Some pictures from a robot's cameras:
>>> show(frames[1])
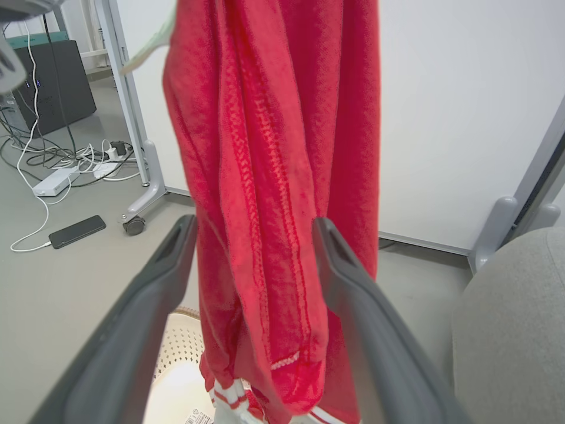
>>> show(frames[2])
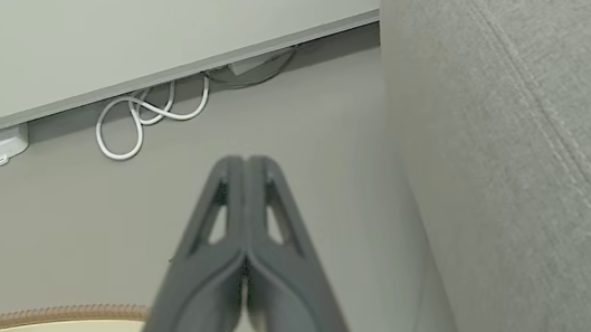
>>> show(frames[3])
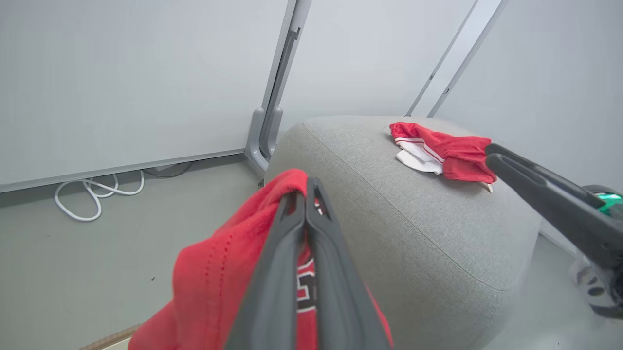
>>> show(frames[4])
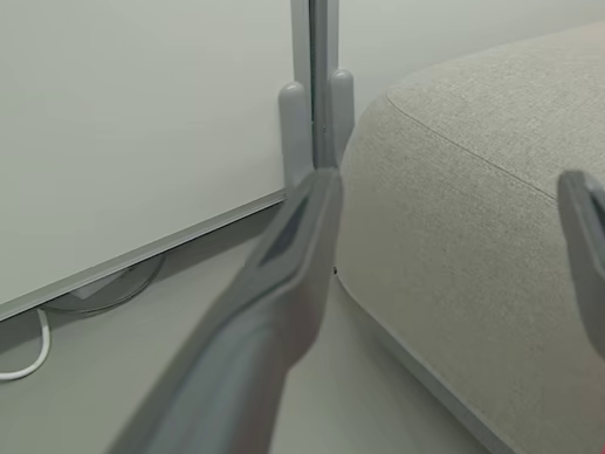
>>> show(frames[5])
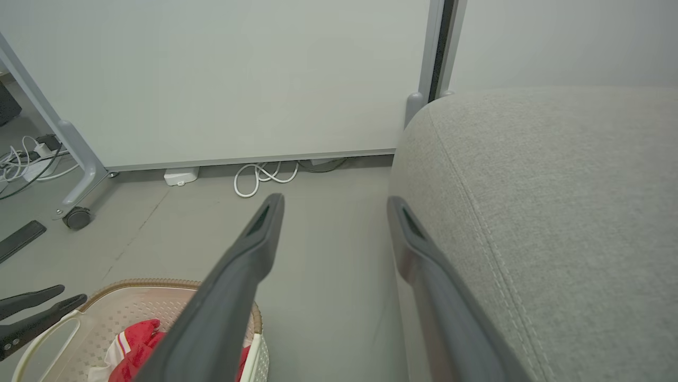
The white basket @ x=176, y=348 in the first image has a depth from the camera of 505 mm.
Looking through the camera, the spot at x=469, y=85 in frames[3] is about 1244 mm away.
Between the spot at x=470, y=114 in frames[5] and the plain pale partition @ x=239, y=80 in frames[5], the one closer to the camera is the spot at x=470, y=114 in frames[5].
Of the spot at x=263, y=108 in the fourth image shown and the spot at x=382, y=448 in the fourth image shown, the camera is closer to the spot at x=382, y=448 in the fourth image shown.
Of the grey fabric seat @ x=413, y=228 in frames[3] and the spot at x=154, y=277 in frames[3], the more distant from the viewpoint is the spot at x=154, y=277 in frames[3].
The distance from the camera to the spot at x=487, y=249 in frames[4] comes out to 406 mm.
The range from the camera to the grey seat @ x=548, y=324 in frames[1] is 300 mm.
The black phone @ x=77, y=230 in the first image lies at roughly 841 mm from the camera.
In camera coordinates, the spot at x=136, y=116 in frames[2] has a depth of 859 mm.
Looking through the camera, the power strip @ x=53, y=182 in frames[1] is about 1042 mm away.
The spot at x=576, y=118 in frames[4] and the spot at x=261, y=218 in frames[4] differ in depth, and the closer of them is the spot at x=576, y=118 in frames[4].
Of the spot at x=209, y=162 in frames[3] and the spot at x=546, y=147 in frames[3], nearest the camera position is the spot at x=209, y=162 in frames[3].
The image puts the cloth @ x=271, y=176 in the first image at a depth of 109 mm.
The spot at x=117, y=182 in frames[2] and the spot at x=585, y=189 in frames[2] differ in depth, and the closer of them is the spot at x=585, y=189 in frames[2].
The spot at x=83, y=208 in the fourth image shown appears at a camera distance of 705 mm.
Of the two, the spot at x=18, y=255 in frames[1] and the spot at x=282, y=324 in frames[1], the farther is the spot at x=18, y=255 in frames[1].
